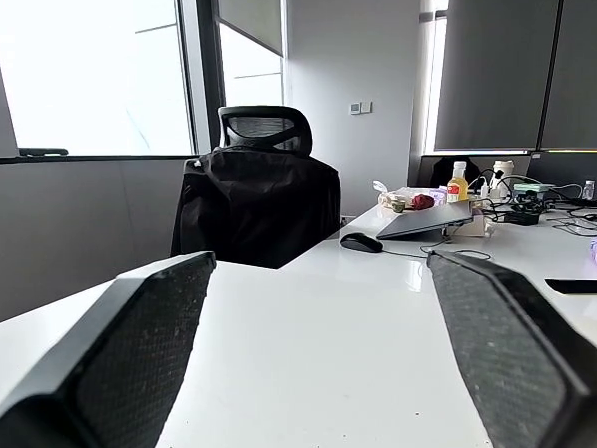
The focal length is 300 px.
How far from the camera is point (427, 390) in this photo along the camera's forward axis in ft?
0.909

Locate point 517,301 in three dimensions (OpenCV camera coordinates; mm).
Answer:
(44, 15, 58)

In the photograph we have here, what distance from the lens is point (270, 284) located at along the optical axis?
0.521 meters

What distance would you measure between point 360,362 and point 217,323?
19.4cm

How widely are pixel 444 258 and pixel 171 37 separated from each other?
73.59 inches

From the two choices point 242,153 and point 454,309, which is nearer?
point 454,309

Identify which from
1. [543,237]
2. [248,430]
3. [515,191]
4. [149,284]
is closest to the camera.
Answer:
[149,284]

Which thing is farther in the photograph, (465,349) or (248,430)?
(248,430)

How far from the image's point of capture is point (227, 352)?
34.1cm

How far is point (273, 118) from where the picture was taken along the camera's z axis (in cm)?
84.9

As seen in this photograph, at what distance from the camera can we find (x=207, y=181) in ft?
2.808

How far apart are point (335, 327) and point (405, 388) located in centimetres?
12.1

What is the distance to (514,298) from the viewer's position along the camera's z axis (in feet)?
0.192

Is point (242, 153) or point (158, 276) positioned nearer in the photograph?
point (158, 276)

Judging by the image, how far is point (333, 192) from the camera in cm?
83.5

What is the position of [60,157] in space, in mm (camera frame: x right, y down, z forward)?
(-742, -206, 998)

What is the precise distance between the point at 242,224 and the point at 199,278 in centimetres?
74.6

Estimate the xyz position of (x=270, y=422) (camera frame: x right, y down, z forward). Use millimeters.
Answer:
(-23, 166, 248)

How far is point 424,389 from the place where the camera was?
0.914 feet

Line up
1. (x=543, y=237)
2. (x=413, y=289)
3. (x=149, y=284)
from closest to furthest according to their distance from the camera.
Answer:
1. (x=149, y=284)
2. (x=413, y=289)
3. (x=543, y=237)

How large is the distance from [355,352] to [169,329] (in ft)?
1.002

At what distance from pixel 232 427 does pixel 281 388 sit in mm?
57

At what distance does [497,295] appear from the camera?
62 millimetres
